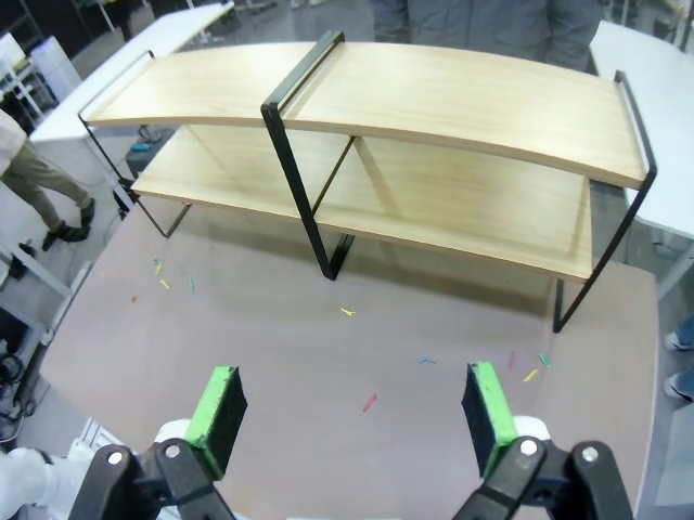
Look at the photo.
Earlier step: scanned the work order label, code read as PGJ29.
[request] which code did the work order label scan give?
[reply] PGJ29
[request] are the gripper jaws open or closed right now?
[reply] The gripper is open, with a wide gap between its two jaws.
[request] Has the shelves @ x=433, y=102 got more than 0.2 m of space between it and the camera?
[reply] yep
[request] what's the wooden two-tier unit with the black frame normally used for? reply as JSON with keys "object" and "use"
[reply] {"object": "two-tier shelf", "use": "storing or displaying items"}
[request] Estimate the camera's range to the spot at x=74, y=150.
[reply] 2.840 m
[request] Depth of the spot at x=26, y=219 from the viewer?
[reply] 2.472 m
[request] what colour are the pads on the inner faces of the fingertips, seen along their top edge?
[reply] bright green on top, black sides
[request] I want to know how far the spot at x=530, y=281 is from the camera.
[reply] 0.621 m
